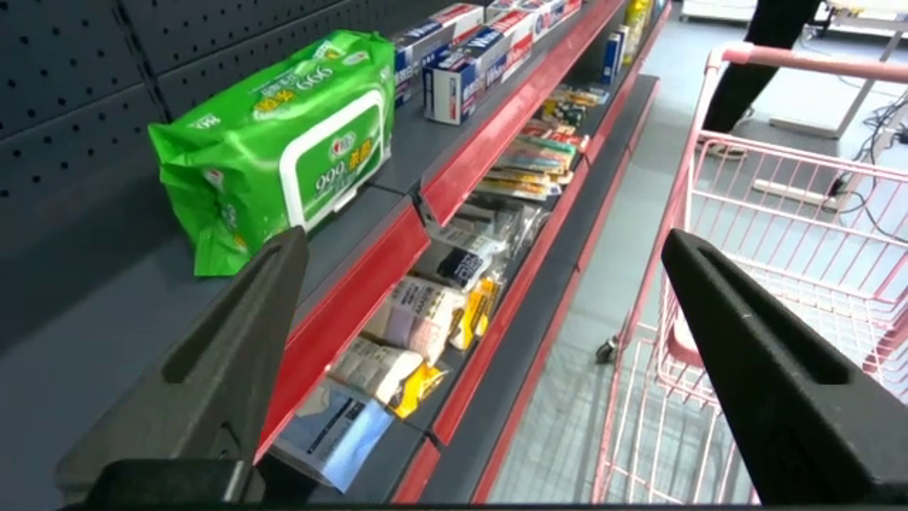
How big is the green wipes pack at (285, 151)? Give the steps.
Actual size: about 18.8 cm
Opposite edges: (172, 209), (393, 98)
Size in pixels = sqrt((393 - 172)^2 + (209 - 98)^2) = 247 px
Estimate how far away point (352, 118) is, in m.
0.343
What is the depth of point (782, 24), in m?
1.511
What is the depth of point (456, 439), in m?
1.063
